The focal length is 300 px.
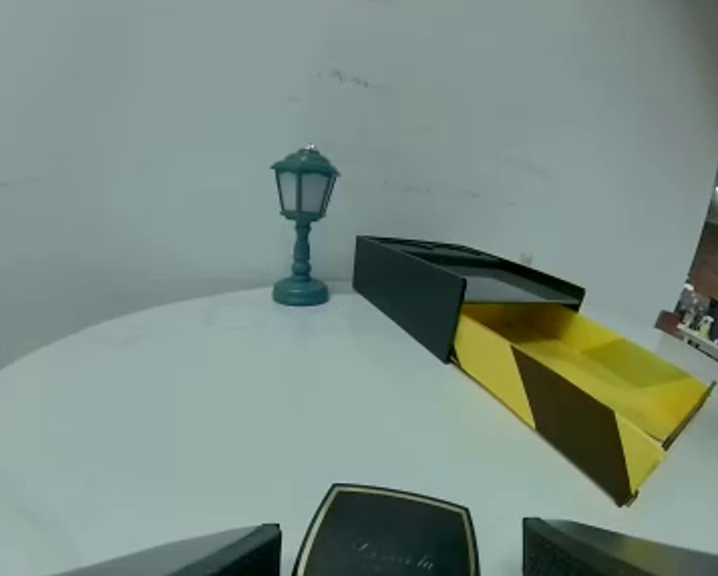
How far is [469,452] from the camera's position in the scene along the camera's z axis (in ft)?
0.510

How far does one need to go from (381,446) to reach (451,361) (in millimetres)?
133

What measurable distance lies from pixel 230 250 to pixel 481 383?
1.296 feet

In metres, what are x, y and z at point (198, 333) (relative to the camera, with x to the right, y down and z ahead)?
(-0.166, 0.040, 0.298)

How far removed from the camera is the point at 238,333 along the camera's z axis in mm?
301

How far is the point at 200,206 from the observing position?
0.425m

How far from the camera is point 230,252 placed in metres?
0.455

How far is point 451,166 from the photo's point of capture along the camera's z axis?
0.541 meters

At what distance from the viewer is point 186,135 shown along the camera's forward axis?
15.52 inches

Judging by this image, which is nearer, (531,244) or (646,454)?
(646,454)

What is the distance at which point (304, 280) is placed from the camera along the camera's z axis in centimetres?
40.8

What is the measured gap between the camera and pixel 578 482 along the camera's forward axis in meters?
0.126

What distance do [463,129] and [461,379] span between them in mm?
479

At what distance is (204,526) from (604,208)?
104.6cm

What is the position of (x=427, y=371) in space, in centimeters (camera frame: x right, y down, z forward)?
(5.9, 7.1, 25.0)

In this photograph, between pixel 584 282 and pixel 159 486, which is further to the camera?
pixel 584 282

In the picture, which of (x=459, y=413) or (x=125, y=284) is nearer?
(x=459, y=413)
